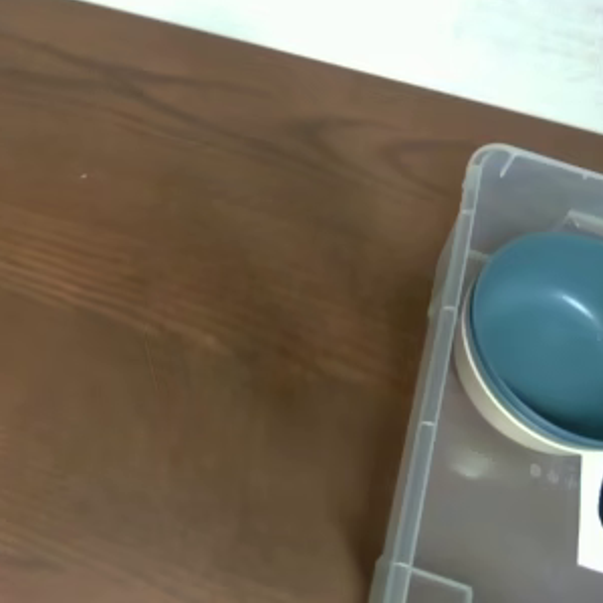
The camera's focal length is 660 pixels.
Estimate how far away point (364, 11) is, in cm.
65.1
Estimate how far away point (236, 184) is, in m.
0.628
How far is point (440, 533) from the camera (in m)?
0.485
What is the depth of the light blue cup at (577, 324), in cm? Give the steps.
Actual span ~ 16.0 cm
Edge pixels: (577, 234), (577, 452)
Span in pixels = 452 - 234 = 218 px
Distance from the camera = focal length * actual span / span in pixels = 660 * 16.0 / 218 = 48.4 cm
